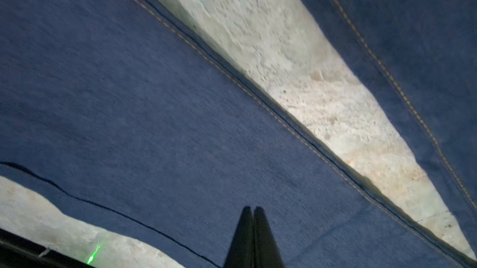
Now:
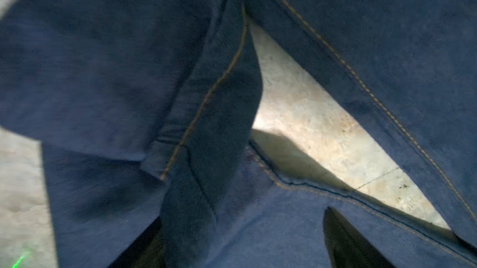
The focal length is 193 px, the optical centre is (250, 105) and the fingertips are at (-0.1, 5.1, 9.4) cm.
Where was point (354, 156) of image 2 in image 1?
[416, 198]
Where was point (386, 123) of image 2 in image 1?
[449, 179]
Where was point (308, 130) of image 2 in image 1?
[386, 175]
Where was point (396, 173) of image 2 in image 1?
[445, 215]
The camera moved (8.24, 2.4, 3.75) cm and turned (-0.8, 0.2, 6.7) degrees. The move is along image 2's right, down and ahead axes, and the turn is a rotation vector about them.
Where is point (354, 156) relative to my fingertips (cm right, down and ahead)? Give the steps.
Same point in image 1: (416, 198)
Lens distortion: small
Without the rotation = (416, 198) rotated by (0.8, -0.2, -6.7) degrees = (423, 175)
Shift in x = 423 − 354 = 69 px
Pixels from centre = 423 − 250 = 173 px
Depth = (focal length × move right − pixels from centre × move ahead) ÷ shift = (193 × 8.24 − 173 × 3.75) ÷ 69 = (1590.32 − 648.75) ÷ 69 = 941.57 ÷ 69 = 13.6 cm
Right of the camera ≈ 7.4 cm
Down from the camera ≈ 3.4 cm
Offset = (right, down, depth) − fingertips = (7.4, 3.4, 13.6) − (-0.1, 5.1, 9.4) = (7.5, -1.7, 4.2) cm
If I closed now, would that point be between the fingertips? no
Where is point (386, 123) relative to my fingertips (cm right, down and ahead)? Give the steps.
Same point in image 1: (449, 179)
Lens distortion: small
Without the rotation = (449, 179) rotated by (0.8, -0.2, -6.7) degrees = (454, 152)
Shift in x = 454 − 386 = 68 px
Pixels from centre = 454 − 250 = 204 px
Depth = (focal length × move right − pixels from centre × move ahead) ÷ shift = (193 × 8.24 − 204 × 3.75) ÷ 68 = (1590.32 − 765) ÷ 68 = 825.32 ÷ 68 = 12.1 cm
Right of the camera = (x − centre x) × depth ÷ focal length = (386 − 250) × 12.1 ÷ 193 = 8.5 cm
Down from the camera = (y − centre y) × depth ÷ focal length = (123 − 105) × 12.1 ÷ 193 = 1.1 cm
Offset = (right, down, depth) − fingertips = (8.5, 1.1, 12.1) − (-0.1, 5.1, 9.4) = (8.6, -4.0, 2.7) cm
If I closed now, would that point be between the fingertips? no
